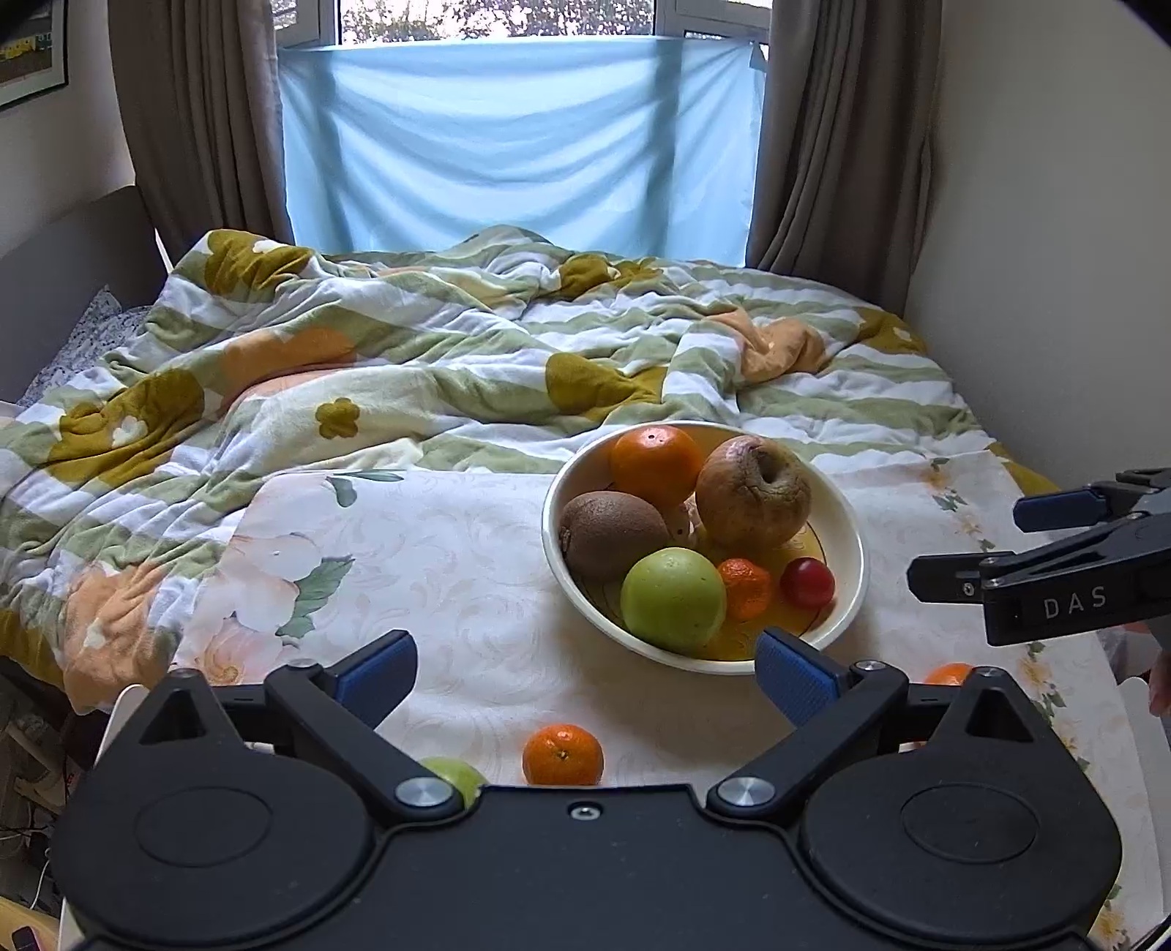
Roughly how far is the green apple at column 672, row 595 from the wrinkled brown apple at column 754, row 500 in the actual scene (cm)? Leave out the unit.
7.8
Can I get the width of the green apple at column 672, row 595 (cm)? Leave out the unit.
5.2
